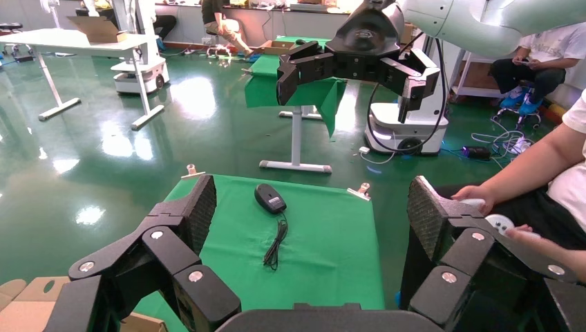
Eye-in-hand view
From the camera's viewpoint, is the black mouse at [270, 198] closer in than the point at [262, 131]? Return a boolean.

True

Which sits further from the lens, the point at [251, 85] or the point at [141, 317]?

The farther one is the point at [251, 85].

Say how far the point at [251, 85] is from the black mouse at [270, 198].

Close to 3.8 ft.

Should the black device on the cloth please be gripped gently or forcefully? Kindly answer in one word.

Gently

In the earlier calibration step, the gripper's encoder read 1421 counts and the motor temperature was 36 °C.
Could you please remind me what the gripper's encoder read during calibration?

1421 counts

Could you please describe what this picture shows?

A black gripper is held over a green cloth with a black corded device on it, in a room with a shiny green floor, another robot arm, tables and seated people.

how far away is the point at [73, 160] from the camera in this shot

The camera is 8.2 ft from the point at [73, 160].

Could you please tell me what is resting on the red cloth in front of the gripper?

The cloth is green, not red.

